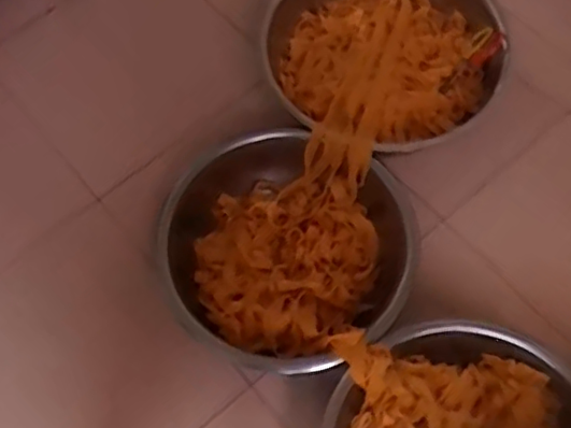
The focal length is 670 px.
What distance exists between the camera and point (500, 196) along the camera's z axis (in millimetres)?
1519

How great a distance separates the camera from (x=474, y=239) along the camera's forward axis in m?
1.525

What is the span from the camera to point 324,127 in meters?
1.531

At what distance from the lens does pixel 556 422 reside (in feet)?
4.186

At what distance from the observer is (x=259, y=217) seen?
150.1cm

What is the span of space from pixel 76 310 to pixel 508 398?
1.026 metres

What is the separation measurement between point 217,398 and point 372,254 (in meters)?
0.458

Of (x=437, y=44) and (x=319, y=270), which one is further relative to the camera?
(x=437, y=44)

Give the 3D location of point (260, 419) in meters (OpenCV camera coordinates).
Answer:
(-0.051, 0.424, 1.375)

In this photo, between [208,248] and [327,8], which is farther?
[327,8]

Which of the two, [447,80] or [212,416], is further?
[447,80]

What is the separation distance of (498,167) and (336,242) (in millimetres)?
404

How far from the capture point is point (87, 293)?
1667 mm

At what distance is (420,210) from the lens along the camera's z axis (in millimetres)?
1515

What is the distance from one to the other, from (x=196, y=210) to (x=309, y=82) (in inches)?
16.21

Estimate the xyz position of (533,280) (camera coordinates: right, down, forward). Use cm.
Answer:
(55.8, 14.9, 151.5)

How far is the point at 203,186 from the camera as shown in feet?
4.865

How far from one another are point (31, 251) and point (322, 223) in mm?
701

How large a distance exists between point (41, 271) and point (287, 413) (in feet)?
2.294

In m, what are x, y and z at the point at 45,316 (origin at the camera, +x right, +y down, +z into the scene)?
(-0.595, 0.255, 1.646)

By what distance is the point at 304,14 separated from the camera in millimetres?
1662
